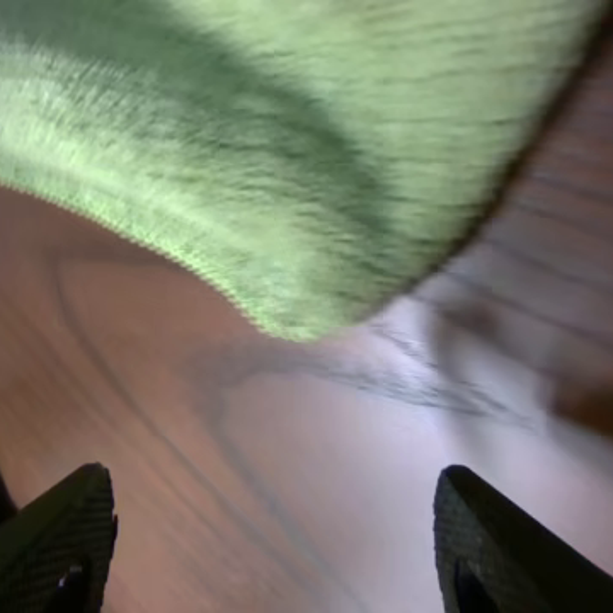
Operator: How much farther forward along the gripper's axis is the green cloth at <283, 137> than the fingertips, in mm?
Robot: roughly 50 millimeters
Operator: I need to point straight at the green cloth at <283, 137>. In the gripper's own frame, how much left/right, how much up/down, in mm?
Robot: 3 millimeters to the right / 55 millimeters up
